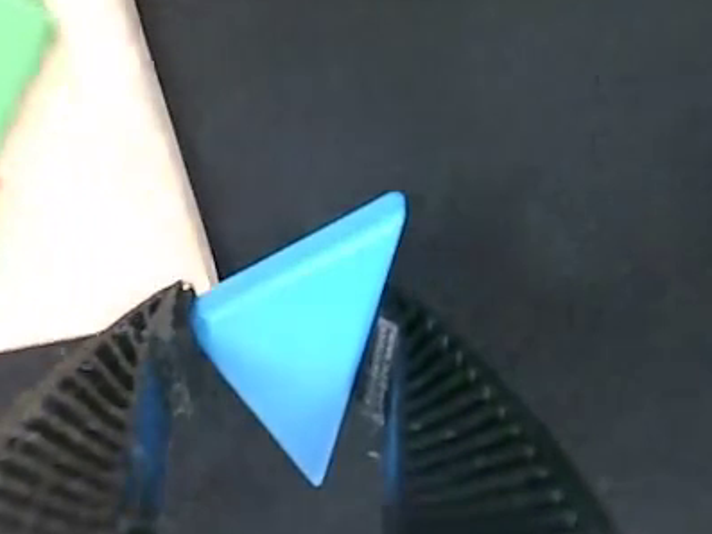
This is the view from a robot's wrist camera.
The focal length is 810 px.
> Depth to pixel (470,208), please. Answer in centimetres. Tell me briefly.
In camera coordinates, pixel (470,208) has a depth of 16.5 centimetres.
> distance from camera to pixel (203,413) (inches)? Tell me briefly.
Looking through the camera, pixel (203,413) is about 7.2 inches away.
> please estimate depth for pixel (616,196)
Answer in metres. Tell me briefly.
Pixel (616,196) has a depth from the camera of 0.167 metres.
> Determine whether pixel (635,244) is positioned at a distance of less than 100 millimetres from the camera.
no
